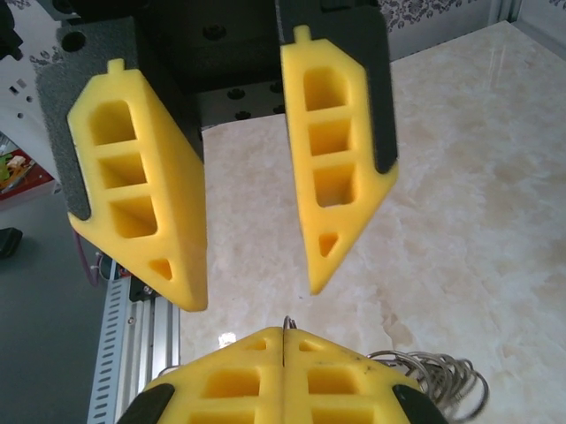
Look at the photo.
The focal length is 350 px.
Q: What depth does the camera see the point at (473, 221) at? Use cm. Roughly is fine.
A: 46 centimeters.
Q: What depth does the camera see the point at (87, 96) at? Use cm. Roughly is fine.
A: 8 centimeters.
Q: depth of the point at (214, 30)
Use cm. Roughly is fine.
A: 10 centimeters.
Q: the point at (90, 101) or the point at (143, 320) nearer to camera
A: The point at (90, 101).
Q: The point at (246, 306) and the point at (302, 98): which is further from the camera?
A: The point at (246, 306).
